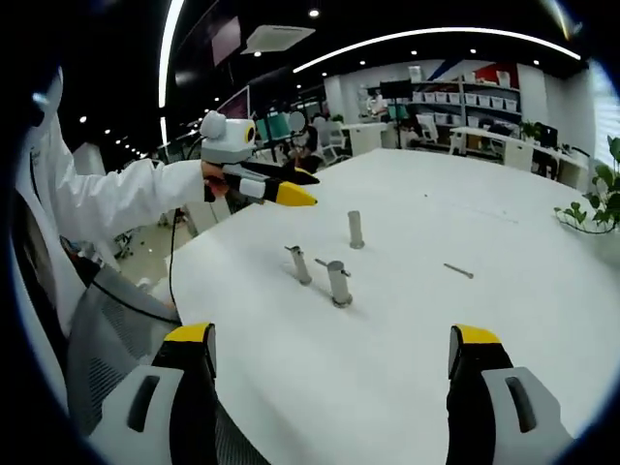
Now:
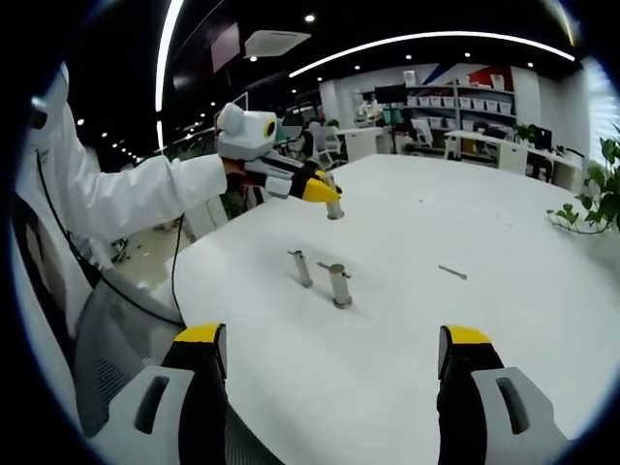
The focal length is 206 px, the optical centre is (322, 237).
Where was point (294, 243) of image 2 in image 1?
[293, 239]
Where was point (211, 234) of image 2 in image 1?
[211, 230]
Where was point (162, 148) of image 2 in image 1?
[165, 144]
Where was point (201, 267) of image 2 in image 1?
[200, 263]
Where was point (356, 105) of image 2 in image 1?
[361, 100]
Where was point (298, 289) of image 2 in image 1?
[296, 286]
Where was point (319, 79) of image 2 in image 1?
[324, 75]
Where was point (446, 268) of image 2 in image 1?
[451, 267]
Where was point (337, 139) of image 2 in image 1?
[342, 134]
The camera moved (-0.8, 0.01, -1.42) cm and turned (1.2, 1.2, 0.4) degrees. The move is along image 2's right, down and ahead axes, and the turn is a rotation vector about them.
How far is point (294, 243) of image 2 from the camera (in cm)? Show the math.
Same point in image 1: (293, 239)
Lens distortion: small
With the camera's turn undone = (293, 239) rotated by (-1.2, -1.2, -0.4) degrees = (289, 244)
Shift in x = 289 − 294 = -5 px, too small to triangulate
Estimated depth ≈ 44.0 cm
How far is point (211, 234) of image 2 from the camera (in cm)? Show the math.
Same point in image 1: (211, 230)
Lens distortion: too large to triangulate
Estimated depth ≈ 56.8 cm
